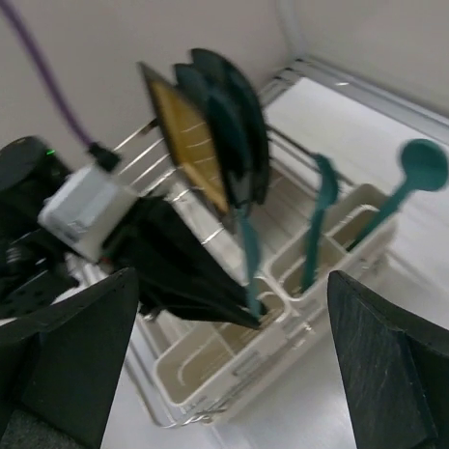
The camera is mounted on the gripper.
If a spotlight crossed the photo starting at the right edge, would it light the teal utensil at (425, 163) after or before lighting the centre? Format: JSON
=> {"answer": "before"}
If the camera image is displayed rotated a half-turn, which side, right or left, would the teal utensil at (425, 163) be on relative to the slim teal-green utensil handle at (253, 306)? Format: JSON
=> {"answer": "left"}
